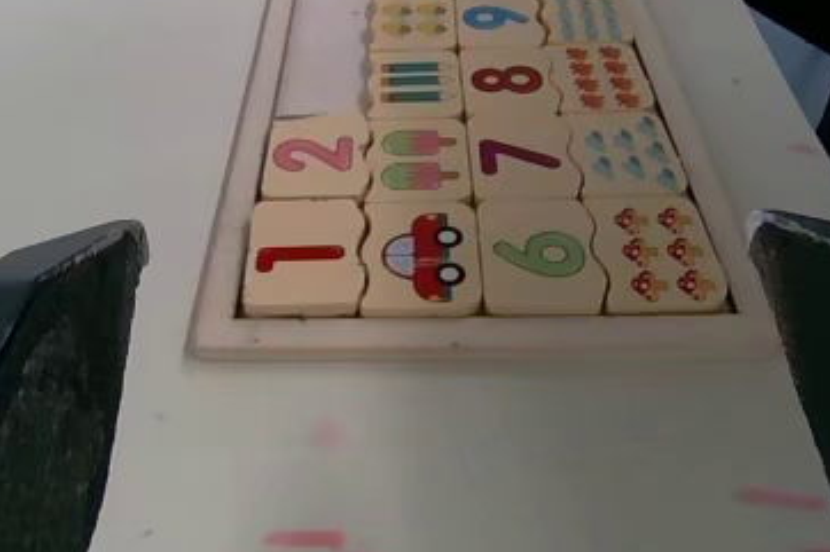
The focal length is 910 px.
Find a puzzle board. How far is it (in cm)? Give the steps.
Location: (468, 170)
Endpoints: (233, 150), (705, 147)
Size in pixels = √((705 - 233)² + (150 - 147)²) = 472 px
Physical size ≈ 13.2 cm
Distance = focal length · physical size / size in pixels = 910 · 13.2 / 472 = 25.4 cm
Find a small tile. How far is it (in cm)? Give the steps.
Location: (423, 262)
Endpoints: (363, 259), (478, 259)
Size in pixels = 478 - 363 = 115 px
Physical size ≈ 2.7 cm
Distance = focal length · physical size / size in pixels = 910 · 2.7 / 115 = 21.4 cm
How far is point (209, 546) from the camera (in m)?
0.168
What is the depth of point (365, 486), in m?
0.176
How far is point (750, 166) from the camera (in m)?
0.246
